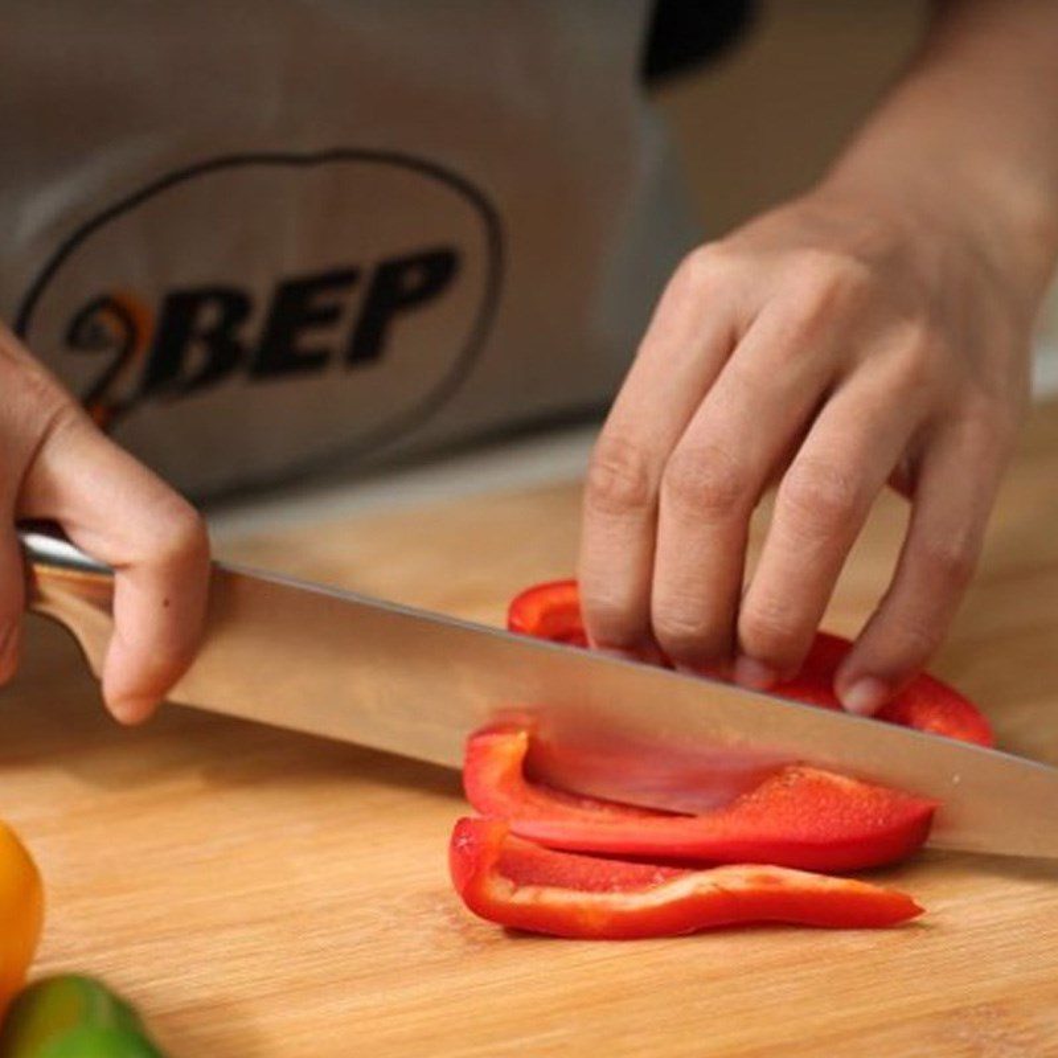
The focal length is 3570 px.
Lengthwise, the sliced red bell pepper at x=804, y=688 comes in at around 3.9 in.
The sliced red bell pepper at x=804, y=688 is at a depth of 28.0 in.
